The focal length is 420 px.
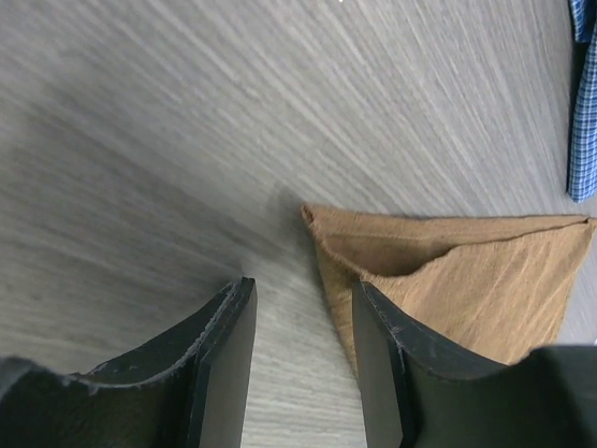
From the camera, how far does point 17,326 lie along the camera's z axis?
107 mm

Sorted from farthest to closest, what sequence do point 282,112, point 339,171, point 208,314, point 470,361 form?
point 339,171, point 282,112, point 208,314, point 470,361

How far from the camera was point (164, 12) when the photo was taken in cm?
11.0

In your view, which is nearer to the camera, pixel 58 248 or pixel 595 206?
pixel 58 248

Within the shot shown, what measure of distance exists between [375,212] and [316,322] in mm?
57

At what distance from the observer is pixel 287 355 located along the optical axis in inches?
7.06

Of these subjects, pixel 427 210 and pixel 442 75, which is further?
pixel 427 210

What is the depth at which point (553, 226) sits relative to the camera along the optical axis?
36.8cm

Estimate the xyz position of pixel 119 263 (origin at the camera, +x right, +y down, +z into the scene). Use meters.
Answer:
(-0.051, 0.011, 0.121)

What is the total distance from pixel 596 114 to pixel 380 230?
0.755ft

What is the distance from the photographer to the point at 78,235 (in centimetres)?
11.1

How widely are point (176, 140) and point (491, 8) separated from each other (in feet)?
0.586

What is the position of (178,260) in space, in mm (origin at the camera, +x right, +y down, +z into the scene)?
(-37, 11, 133)

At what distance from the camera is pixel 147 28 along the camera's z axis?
4.29 inches

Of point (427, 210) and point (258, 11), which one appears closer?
point (258, 11)

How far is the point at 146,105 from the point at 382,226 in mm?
120

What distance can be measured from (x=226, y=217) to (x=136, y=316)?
41mm

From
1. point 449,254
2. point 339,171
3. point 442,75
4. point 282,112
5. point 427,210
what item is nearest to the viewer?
point 282,112

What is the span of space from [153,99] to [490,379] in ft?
0.346

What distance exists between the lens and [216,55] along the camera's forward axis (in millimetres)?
123

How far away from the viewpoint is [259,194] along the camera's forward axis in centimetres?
14.6

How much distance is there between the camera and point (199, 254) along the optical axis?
13.7 cm

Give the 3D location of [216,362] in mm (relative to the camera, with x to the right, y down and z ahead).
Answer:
(-17, 29, 87)
